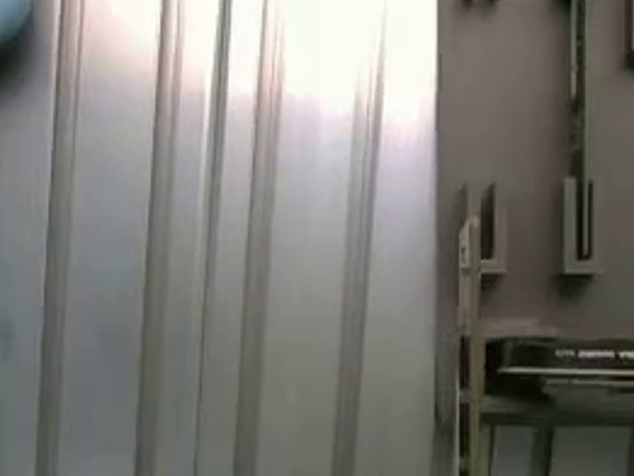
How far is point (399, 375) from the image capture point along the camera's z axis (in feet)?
1.234

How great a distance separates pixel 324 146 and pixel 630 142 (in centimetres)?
12.0

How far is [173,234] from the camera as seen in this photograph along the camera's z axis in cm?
38.9

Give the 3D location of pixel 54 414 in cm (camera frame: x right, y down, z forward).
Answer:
(-10.4, 7.1, 38.6)

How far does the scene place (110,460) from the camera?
0.382 m

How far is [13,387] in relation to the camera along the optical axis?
388mm

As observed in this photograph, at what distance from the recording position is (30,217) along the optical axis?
39.4 cm

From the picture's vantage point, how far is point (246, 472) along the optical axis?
377mm

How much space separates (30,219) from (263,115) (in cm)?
10.1

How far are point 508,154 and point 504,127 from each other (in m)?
0.011

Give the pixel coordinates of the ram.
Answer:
(465, 438)

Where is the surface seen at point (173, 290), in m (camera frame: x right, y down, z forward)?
(-0.056, 0.022, 0.387)

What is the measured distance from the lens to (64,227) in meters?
0.392

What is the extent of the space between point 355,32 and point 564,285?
5.09 inches

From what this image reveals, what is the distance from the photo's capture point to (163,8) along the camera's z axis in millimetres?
398

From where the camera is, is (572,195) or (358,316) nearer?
(572,195)

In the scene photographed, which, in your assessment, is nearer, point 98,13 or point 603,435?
point 603,435
